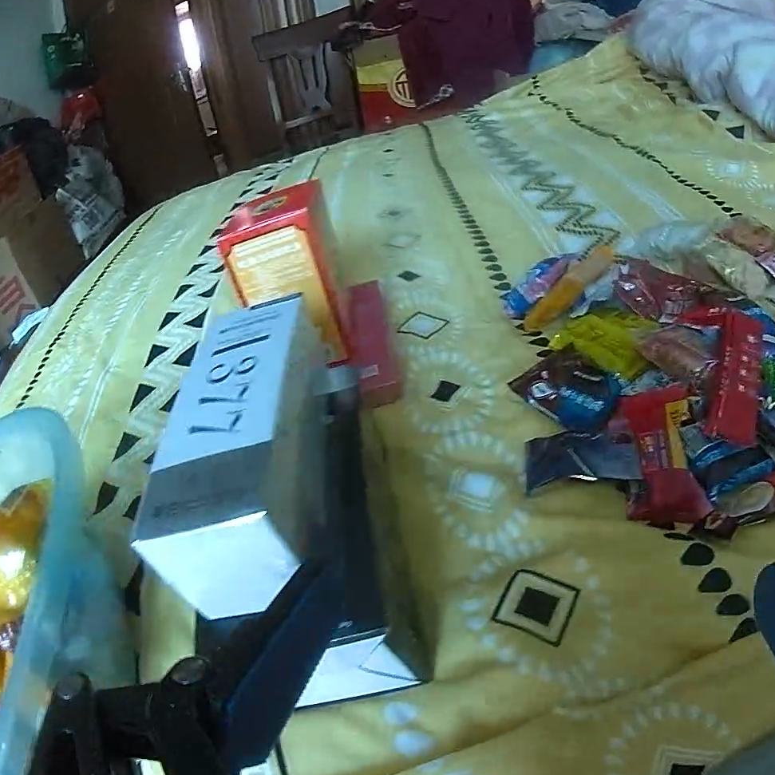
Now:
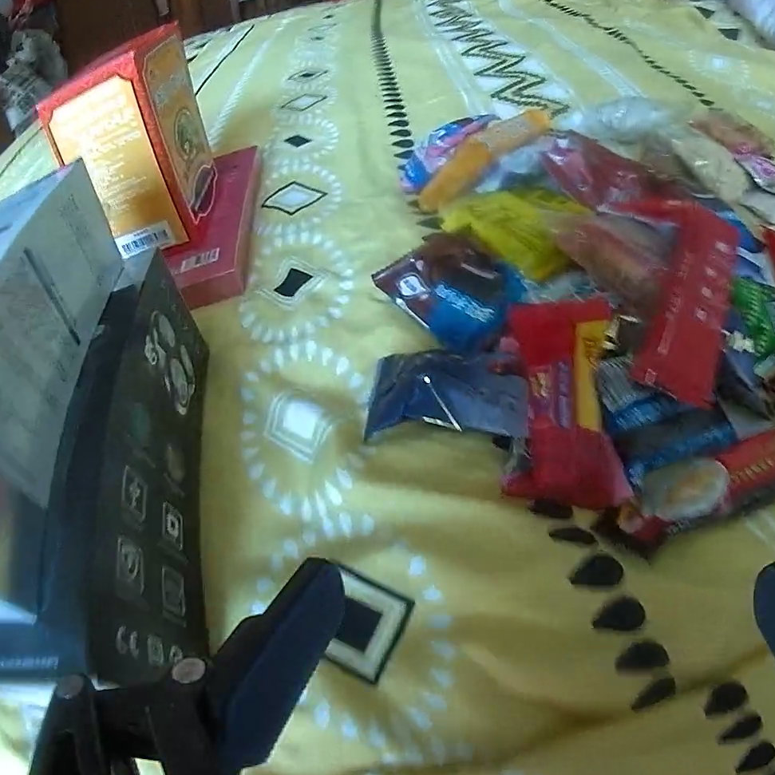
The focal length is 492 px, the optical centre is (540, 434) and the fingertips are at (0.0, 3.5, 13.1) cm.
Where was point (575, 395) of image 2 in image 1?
[669, 448]
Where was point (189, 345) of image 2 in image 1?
[377, 437]
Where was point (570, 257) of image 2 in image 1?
[649, 360]
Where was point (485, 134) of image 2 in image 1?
[574, 272]
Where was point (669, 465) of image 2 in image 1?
[733, 488]
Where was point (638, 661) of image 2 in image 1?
[730, 610]
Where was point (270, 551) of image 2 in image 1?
[469, 571]
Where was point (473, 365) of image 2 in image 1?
[599, 438]
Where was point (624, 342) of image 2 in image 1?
[694, 414]
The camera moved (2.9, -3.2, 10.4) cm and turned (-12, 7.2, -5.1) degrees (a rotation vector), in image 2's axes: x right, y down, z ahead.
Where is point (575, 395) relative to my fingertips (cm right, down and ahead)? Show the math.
Same point in image 1: (669, 448)
Lens distortion: small
Corrected for the turn = (669, 448) rotated by (12, -7.2, 5.1) degrees = (609, 354)
Disparity in y = 354 − 395 = -41 px
Pixels from centre = 354 − 434 = -80 px
Depth = (focal length × move down − pixels from centre × move ahead) / disparity = (492 × (-3.2) − (-80) × 10.4) / (-41) = (-1574.4 − (-832)) / (-41) = -742.4 / (-41) = 18.1 cm
Right of the camera = (x − centre x) × depth / focal length = (575 − 540) × 18.1 / 492 = 1.3 cm
Down from the camera = (y − centre y) × depth / focal length = (395 − 434) × 18.1 / 492 = -1.4 cm
Offset = (right, down, depth) − fingertips = (1.3, -1.4, 18.1) − (0.0, 3.5, 13.1) = (1.3, -4.9, 5.0) cm
Between the fingers? no
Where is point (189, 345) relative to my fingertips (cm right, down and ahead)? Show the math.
Same point in image 1: (377, 437)
Lens distortion: too large to triangulate
Depth ≈ 19.7 cm
Right of the camera ≈ -17.6 cm
Down from the camera ≈ -4.4 cm
Offset = (right, down, depth) − fingertips = (-17.6, -4.4, 19.7) − (0.0, 3.5, 13.1) = (-17.6, -7.9, 6.6) cm
Between the fingers? no
